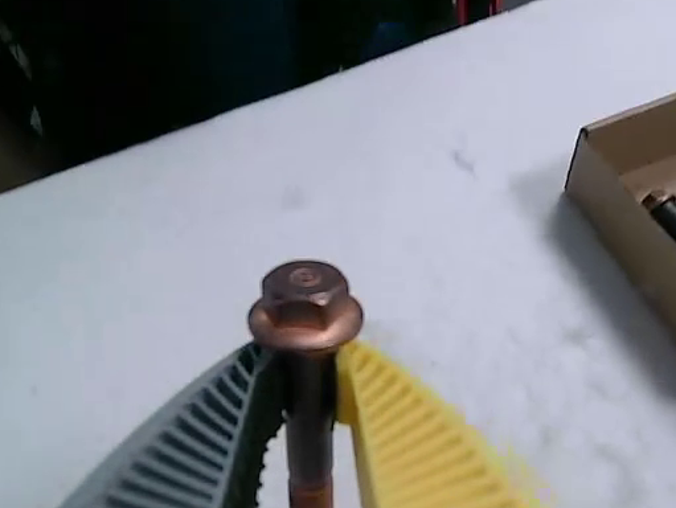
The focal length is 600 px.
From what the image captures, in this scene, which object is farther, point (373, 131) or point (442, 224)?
point (373, 131)

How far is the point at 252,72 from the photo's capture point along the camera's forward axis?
492 millimetres

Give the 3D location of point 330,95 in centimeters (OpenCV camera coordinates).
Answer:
(-0.6, -11.6, 43.9)

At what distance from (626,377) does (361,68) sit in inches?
11.23

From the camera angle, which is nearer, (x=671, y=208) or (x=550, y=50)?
(x=671, y=208)

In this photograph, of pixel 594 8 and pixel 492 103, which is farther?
pixel 594 8

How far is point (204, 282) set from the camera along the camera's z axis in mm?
356

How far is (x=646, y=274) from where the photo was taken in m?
0.302

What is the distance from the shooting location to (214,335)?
0.333 meters

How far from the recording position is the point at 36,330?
0.356 metres

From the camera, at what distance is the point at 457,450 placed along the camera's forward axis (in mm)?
95

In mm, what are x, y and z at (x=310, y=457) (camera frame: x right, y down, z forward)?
(-6, 44, 129)

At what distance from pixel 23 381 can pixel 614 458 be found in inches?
12.15

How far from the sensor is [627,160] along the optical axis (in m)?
0.343

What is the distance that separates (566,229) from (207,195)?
0.745ft

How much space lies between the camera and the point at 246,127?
432mm

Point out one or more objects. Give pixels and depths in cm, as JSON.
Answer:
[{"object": "copper bolt", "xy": [306, 335], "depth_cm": 11.0}, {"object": "box", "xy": [618, 203], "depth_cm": 30.5}]

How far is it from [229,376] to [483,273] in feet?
0.800
